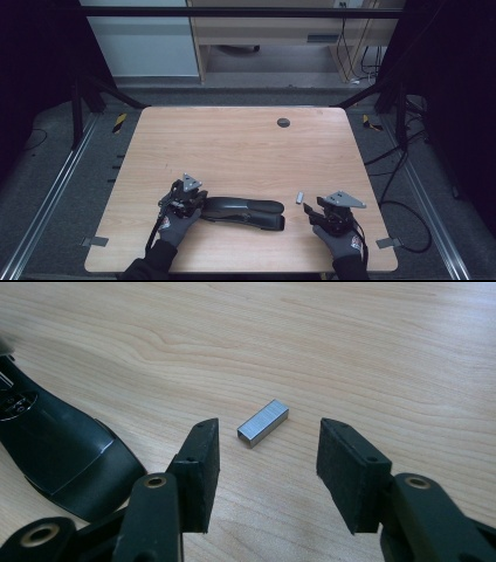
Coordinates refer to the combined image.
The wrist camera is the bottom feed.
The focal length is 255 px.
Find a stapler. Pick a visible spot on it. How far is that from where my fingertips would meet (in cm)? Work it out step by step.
Where the fingertips would meet: at (267, 436), depth ≈ 11.2 cm
Stapler: at (51, 451), depth ≈ 15.0 cm
Ahead = object depth - fingertip depth = 15.0 - 11.2 = 3.8 cm
Right of the fingertips ≈ -12.5 cm
Down from the fingertips ≈ 1.1 cm
Distance = sqrt(ahead^2 + right^2 + down^2) = sqrt(3.8^2 + (-12.5)^2 + 1.1^2) = 13.1 cm
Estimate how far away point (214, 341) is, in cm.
22.7
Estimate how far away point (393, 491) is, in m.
0.066
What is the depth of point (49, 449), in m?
0.152
